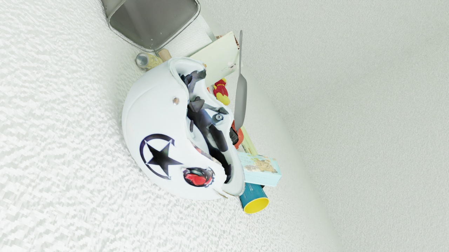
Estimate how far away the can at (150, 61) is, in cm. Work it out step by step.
Opposite edges: (137, 54), (161, 63)
Real span ≈ 6.5 cm
Span in the image = √((161 - 137)² + (63 - 54)²) = 26 px
Focal length ≈ 320 px
Distance = focal length · real span / span in the image = 320 · 6.5 / 26 = 80.0 cm
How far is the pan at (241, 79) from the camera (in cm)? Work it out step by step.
Opposite edges: (242, 30), (235, 130)
Real span ≈ 33.4 cm
Span in the image = √((242 - 235)² + (130 - 30)²) = 100 px
Distance = focal length · real span / span in the image = 320 · 33.4 / 100 = 106.9 cm
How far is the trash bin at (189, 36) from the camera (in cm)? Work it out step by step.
Opposite edges: (171, 56), (207, 23)
Real span ≈ 14.8 cm
Span in the image = √((207 - 171)² + (56 - 23)²) = 49 px
Distance = focal length · real span / span in the image = 320 · 14.8 / 49 = 96.7 cm
